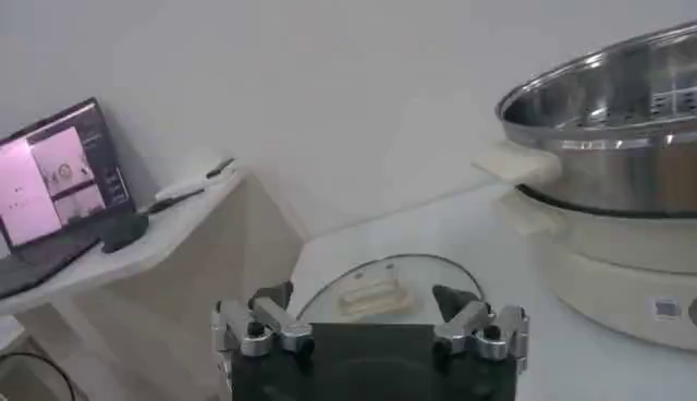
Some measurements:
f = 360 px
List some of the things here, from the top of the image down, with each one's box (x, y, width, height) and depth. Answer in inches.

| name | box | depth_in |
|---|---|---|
| stainless steel steamer pot | [475, 22, 222, 196] | 9.8 |
| laptop | [0, 98, 135, 201] | 31.6 |
| white electric cooker | [498, 190, 199, 160] | 11.9 |
| black computer mouse | [99, 212, 50, 42] | 22.7 |
| glass pot lid | [298, 254, 184, 70] | 19.8 |

